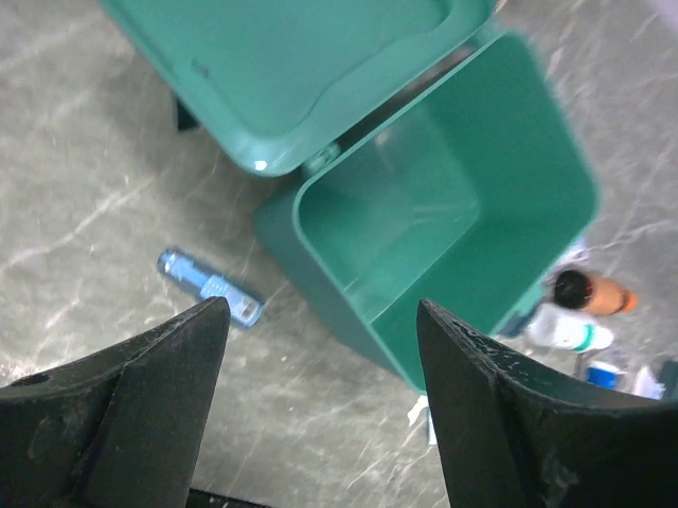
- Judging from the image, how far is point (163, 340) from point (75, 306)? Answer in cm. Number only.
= 23.0
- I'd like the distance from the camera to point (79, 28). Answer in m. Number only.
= 0.278
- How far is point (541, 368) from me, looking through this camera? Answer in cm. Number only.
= 8.3
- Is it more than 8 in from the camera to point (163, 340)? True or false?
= False
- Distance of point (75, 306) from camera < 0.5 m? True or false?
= True
